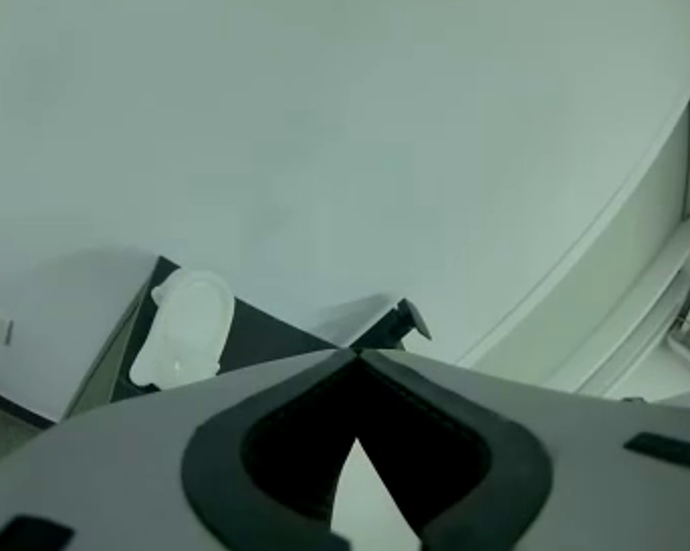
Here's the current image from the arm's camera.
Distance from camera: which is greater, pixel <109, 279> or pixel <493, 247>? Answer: Pixel <493, 247>
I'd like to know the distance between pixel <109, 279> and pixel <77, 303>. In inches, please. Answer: 3.3 in
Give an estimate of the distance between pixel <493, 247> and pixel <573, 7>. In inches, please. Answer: 19.6 in
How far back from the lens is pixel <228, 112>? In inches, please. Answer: 12.3 in
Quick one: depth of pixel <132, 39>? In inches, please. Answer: 8.9 in
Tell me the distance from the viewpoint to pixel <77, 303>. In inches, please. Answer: 15.9 in
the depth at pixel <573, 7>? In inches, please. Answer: 12.7 in
